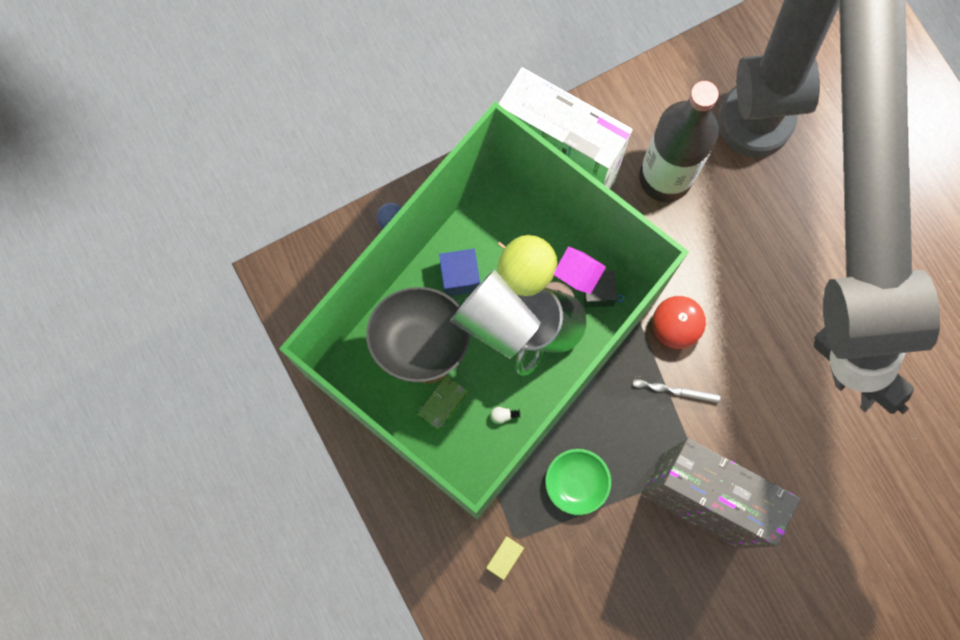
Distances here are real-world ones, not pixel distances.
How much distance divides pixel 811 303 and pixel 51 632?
1.515 metres

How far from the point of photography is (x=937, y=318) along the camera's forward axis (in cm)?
113.6

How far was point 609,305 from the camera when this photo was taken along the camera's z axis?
63.97 inches

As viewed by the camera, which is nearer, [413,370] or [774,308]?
[413,370]

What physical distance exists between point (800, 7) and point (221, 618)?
60.03 inches

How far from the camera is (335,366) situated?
161.6 cm

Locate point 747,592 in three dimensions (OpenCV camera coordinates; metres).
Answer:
(0.350, 0.356, 1.557)

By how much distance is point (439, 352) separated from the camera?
150.4 centimetres

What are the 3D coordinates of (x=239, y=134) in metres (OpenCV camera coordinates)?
(-0.489, -0.377, 2.421)

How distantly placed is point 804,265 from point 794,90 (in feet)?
0.847

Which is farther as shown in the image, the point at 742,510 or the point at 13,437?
the point at 13,437

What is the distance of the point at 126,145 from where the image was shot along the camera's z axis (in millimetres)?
2418

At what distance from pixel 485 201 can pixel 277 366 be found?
818 mm

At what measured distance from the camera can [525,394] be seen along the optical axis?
1607 mm

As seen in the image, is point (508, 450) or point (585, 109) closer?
point (585, 109)

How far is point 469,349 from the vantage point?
162.0cm

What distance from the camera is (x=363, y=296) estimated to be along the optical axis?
154.7 cm
